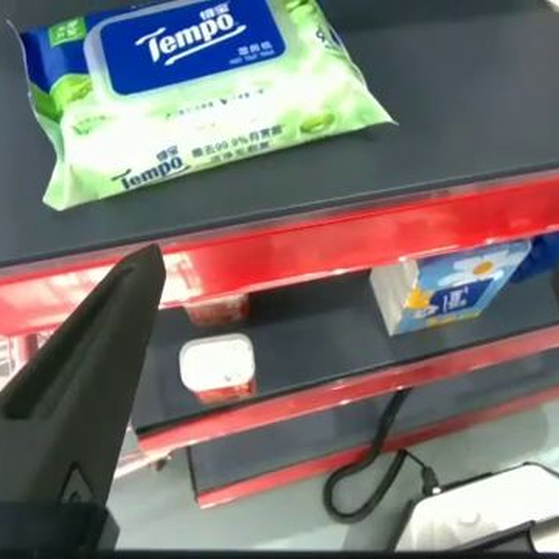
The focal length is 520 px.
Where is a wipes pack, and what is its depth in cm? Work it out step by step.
Pixel: (185, 86)
Opposite edges: (39, 121), (339, 41)
Span in pixels = √((339 - 39)² + (121 - 41)²) = 310 px
Actual span ≈ 17.6 cm
Distance from the camera = focal length × actual span / span in pixels = 520 × 17.6 / 310 = 29.5 cm
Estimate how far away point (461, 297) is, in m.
0.645
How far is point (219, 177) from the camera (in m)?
0.308
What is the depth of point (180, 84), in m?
0.274
